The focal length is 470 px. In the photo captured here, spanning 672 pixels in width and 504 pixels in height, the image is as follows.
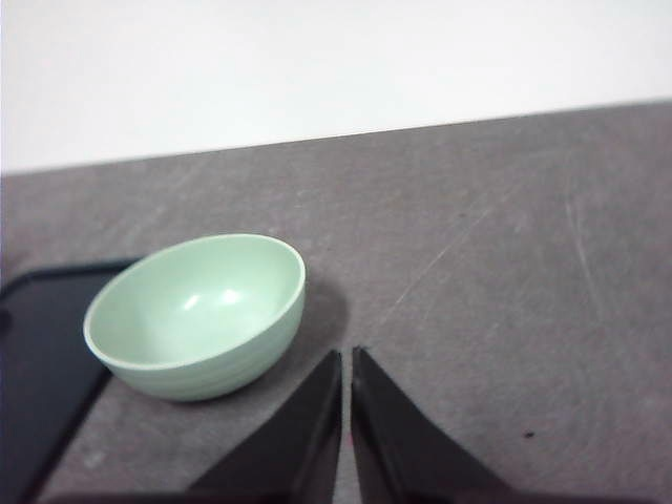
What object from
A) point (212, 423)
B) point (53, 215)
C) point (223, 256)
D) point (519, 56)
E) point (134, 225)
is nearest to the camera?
point (212, 423)

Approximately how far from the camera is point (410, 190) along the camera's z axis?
1.707 ft

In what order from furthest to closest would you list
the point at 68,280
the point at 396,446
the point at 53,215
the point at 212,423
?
the point at 53,215
the point at 68,280
the point at 212,423
the point at 396,446

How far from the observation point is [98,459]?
270 millimetres

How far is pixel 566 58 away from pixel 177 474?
26.72 inches

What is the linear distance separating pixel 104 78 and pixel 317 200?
0.403 metres

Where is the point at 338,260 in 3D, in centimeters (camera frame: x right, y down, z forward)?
(-0.6, 0.9, 41.7)

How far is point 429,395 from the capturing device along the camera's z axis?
27.7 centimetres

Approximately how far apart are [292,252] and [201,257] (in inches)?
3.24

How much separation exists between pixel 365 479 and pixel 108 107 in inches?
29.77

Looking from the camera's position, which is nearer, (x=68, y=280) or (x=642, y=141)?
(x=68, y=280)

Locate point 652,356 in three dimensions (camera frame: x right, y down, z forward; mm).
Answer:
(180, 62, 279)

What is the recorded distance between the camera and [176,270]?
1.177 ft

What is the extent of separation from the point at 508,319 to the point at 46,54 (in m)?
0.717

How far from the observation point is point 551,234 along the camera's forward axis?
15.98 inches

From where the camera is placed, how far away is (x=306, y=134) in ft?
2.370

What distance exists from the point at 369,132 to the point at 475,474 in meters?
0.679

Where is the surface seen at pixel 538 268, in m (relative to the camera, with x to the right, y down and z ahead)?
(0.149, 0.013, 0.367)

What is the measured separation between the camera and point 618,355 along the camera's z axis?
284 millimetres

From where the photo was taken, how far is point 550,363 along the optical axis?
0.936 ft

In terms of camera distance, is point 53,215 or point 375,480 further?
point 53,215

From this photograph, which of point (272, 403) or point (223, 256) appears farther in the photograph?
point (223, 256)

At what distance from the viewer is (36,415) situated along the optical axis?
0.300 m
